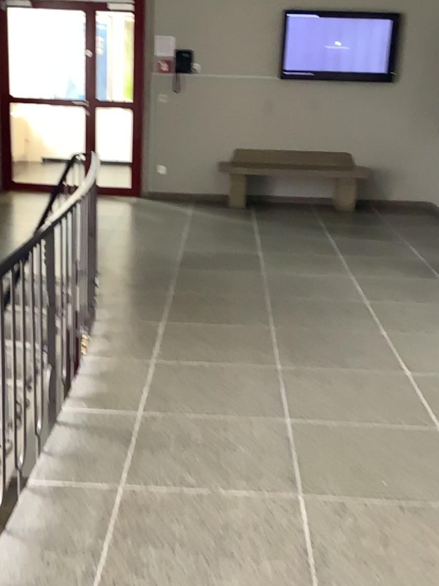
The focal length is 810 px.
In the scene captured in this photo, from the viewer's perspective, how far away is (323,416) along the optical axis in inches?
150

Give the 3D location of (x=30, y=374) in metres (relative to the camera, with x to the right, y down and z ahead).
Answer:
(-0.75, 0.32, 3.17)

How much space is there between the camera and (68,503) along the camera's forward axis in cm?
298

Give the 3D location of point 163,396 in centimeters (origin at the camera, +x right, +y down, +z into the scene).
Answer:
(-27, 51, 394)

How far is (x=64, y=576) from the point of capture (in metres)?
2.56

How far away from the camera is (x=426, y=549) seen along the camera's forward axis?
2.81m

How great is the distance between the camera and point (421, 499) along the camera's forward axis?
10.2ft

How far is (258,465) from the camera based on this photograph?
3.32m

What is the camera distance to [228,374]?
168 inches

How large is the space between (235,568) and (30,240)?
148 cm

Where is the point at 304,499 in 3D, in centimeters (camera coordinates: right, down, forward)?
(32, 78, 307)

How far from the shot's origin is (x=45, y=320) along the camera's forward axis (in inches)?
133

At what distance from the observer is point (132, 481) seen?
3154 mm
